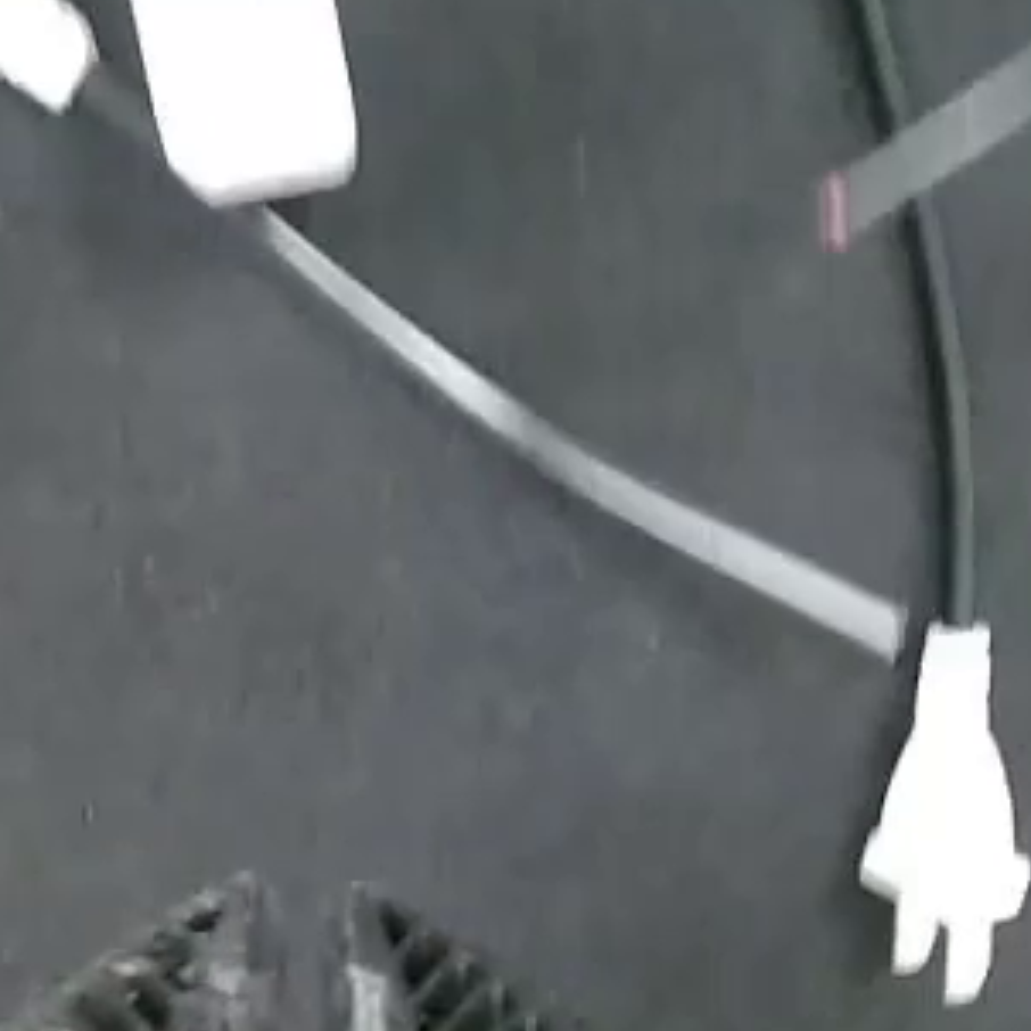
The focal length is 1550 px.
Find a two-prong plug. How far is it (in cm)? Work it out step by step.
Pixel: (947, 834)
Edges: (887, 791), (1015, 828)
Span in pixels = √((1015 − 887)² + (828 − 791)²) = 133 px
Real span ≈ 2.0 cm
Distance from the camera = focal length × real span ÷ span in pixels = 1550 × 2.0 ÷ 133 = 23.3 cm
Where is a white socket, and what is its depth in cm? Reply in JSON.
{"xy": [227, 49], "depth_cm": 18.9}
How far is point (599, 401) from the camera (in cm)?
21.3
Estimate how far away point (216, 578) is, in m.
0.220
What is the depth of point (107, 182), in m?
0.197
